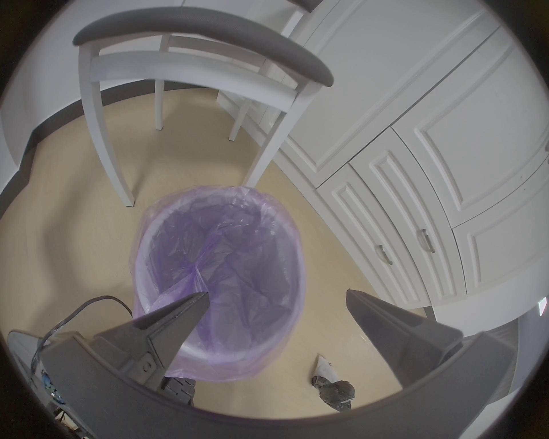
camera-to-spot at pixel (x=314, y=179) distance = 23.2 inches
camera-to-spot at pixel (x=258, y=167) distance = 12.5 inches
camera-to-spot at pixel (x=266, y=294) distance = 7.6 inches
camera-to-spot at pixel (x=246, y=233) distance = 9.6 inches
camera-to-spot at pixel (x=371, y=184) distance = 17.5 inches
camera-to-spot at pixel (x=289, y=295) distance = 7.4 inches
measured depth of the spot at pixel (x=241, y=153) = 24.0 inches
